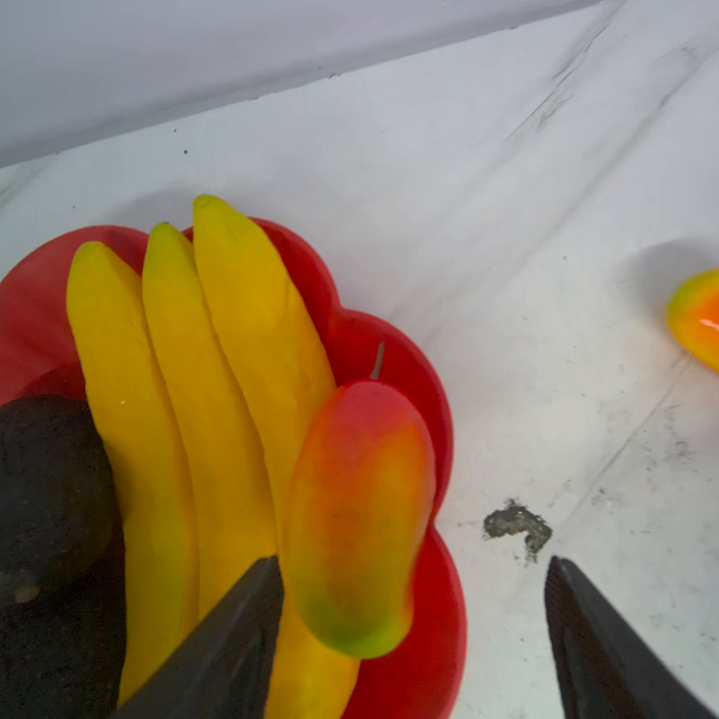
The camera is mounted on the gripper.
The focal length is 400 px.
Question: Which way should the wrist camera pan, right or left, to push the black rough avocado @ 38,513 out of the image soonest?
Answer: Right

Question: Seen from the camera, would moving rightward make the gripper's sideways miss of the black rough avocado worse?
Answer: Yes

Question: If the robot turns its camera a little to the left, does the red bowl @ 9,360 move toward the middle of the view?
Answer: Yes

